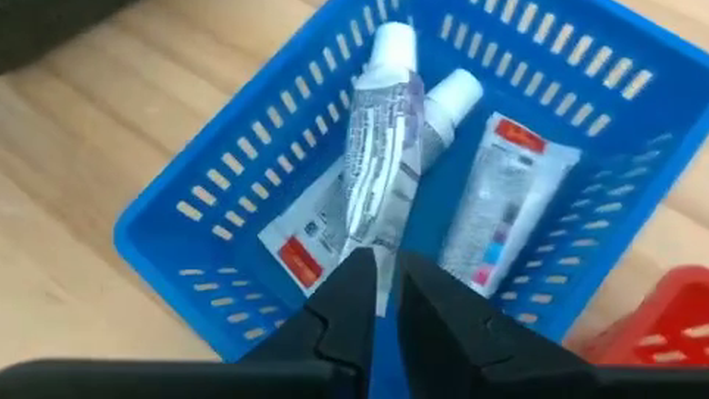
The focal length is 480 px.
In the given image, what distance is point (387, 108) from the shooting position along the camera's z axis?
15.1cm

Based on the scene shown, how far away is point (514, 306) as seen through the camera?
0.504ft

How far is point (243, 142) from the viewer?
0.620 feet

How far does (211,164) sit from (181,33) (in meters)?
0.11

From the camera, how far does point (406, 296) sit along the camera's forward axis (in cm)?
9.6

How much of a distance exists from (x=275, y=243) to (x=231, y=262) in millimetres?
17

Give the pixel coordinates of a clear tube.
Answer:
(380,164)

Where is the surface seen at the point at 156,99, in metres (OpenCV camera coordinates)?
(-0.090, -0.045, 0.212)

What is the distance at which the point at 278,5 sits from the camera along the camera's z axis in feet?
0.72

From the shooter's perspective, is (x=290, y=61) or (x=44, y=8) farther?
(x=44, y=8)

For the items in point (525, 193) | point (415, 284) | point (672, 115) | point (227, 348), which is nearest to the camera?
point (415, 284)

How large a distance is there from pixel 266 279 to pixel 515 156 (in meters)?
0.10

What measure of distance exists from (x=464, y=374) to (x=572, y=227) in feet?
0.36

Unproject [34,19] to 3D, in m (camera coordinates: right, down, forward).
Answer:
(-0.137, -0.077, 0.198)

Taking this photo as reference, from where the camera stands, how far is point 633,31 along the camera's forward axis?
0.473 ft

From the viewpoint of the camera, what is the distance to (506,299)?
16.5cm

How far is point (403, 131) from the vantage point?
0.484ft

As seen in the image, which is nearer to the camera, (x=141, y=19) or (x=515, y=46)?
(x=515, y=46)
